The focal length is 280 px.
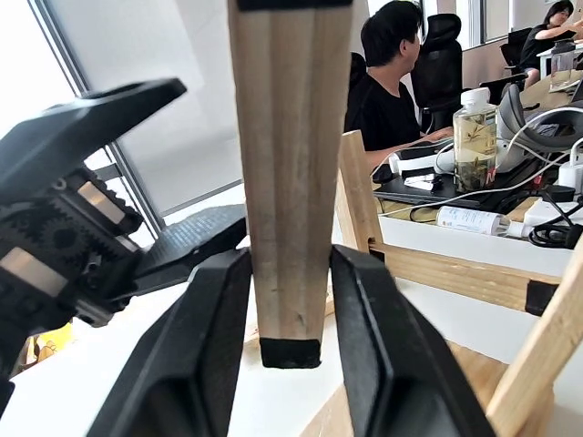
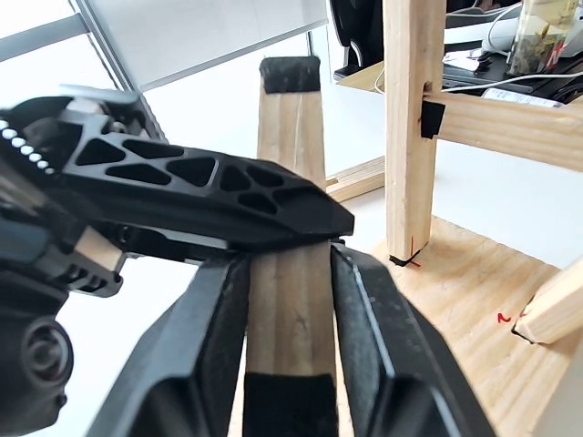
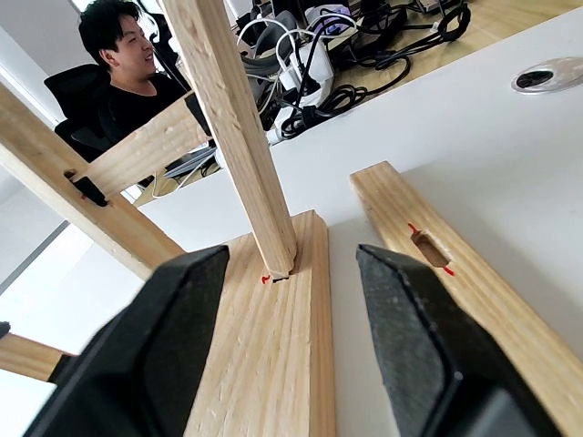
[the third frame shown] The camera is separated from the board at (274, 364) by 147mm.
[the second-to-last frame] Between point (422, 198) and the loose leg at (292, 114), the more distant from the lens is point (422, 198).
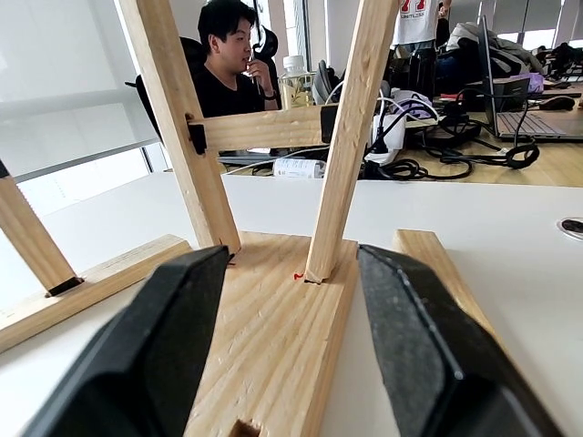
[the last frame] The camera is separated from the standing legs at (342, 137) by 166mm.
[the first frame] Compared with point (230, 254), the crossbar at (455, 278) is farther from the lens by 106mm.
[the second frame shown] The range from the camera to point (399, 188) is 190mm.
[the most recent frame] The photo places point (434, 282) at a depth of 68mm.
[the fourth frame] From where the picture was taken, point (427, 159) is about 549mm away.
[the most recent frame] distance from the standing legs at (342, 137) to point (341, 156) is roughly 11mm
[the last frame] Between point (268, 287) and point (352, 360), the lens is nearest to point (352, 360).
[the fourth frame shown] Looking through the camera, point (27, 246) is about 226mm away.
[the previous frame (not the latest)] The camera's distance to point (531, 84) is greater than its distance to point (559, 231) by 90mm.
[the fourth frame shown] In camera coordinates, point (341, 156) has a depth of 170mm.
